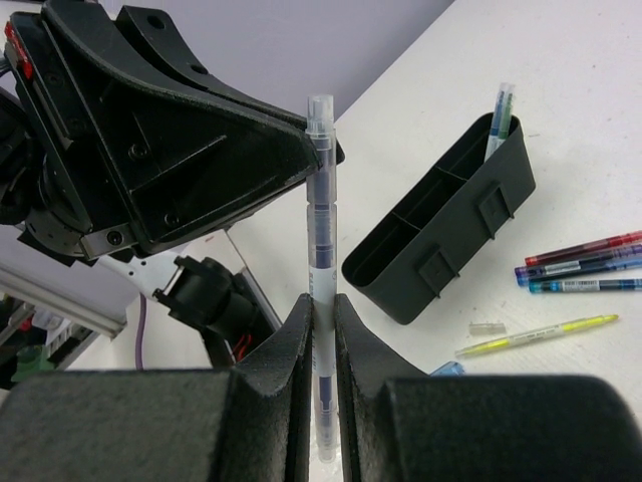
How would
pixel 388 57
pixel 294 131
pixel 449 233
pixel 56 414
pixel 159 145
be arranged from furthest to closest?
pixel 388 57, pixel 449 233, pixel 159 145, pixel 294 131, pixel 56 414

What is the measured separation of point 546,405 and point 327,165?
0.10m

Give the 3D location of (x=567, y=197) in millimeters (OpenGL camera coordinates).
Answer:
(261, 55, -429)

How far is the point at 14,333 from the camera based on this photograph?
1263 millimetres

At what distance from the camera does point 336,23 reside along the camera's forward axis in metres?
0.73

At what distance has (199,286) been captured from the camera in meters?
0.49

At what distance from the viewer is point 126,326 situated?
2.557 ft

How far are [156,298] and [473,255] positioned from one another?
380 mm

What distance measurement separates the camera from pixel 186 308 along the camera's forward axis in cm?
48.8

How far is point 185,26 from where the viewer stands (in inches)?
24.42

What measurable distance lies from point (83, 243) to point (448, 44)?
73.9 cm

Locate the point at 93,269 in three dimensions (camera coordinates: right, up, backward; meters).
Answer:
(-0.446, -0.042, -0.741)

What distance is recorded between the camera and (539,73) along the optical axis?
1.809 ft

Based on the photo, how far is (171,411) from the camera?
0.105ft

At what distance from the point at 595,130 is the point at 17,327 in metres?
1.58

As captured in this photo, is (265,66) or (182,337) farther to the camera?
(265,66)

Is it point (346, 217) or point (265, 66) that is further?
point (265, 66)
